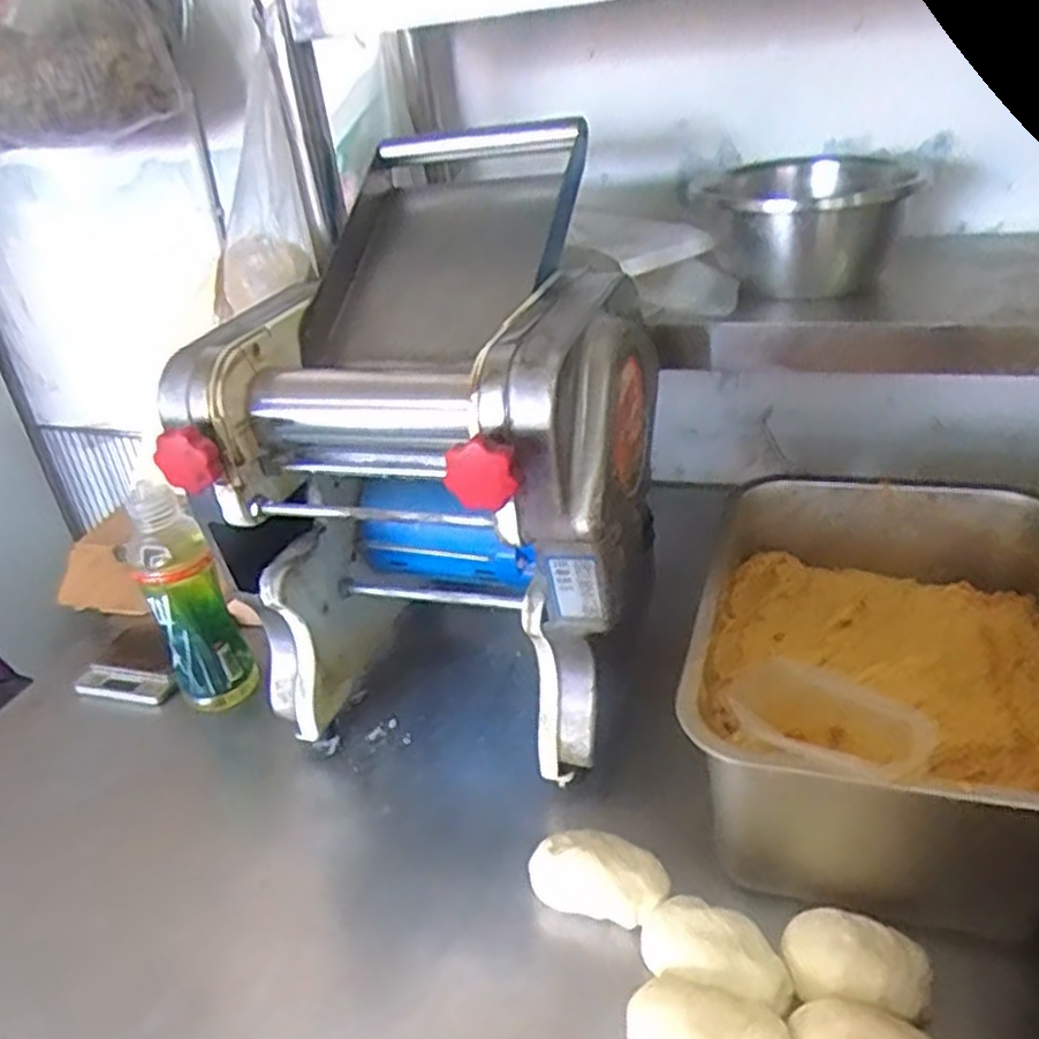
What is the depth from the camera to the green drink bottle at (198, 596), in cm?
79.6
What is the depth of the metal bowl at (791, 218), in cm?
79.4
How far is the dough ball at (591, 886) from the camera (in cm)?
59.7
